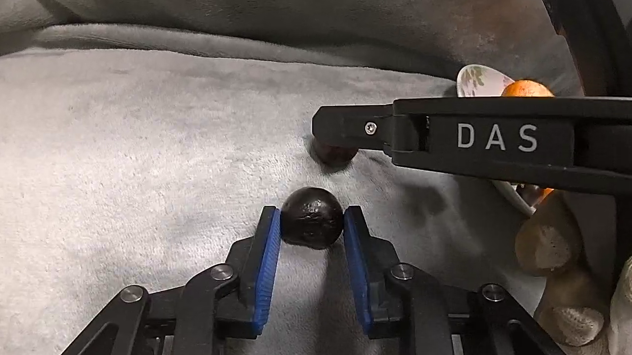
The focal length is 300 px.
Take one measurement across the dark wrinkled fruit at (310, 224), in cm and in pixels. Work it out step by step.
Real size ≈ 2.6 cm
Edge pixels: (309, 246), (314, 187)
Apparent size = √((314 − 309)² + (246 − 187)²) = 59 px
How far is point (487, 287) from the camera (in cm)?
6.9
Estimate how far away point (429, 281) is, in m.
0.07
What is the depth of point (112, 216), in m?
0.10
